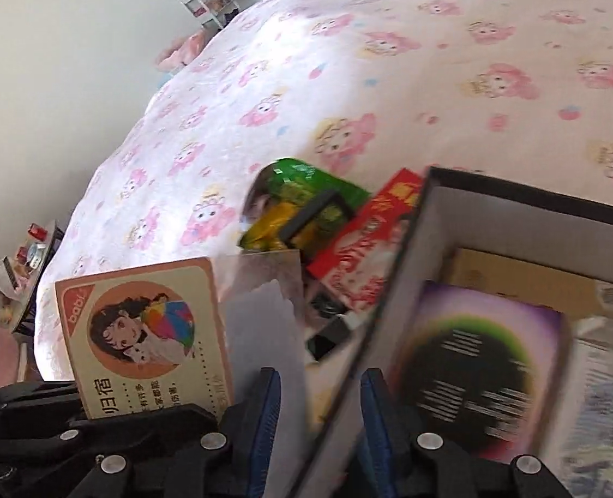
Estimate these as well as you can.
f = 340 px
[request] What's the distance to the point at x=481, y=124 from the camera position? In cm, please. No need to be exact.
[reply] Looks like 32 cm.
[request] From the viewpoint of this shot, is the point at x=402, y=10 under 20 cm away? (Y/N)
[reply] N
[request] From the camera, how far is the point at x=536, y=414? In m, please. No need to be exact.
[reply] Around 0.15 m.
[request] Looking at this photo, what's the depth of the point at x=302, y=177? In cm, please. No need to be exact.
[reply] Roughly 34 cm from the viewpoint.
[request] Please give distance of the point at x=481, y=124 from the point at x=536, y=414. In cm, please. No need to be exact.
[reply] That's roughly 29 cm.
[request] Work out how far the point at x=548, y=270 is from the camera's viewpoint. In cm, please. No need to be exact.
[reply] Depth: 20 cm.
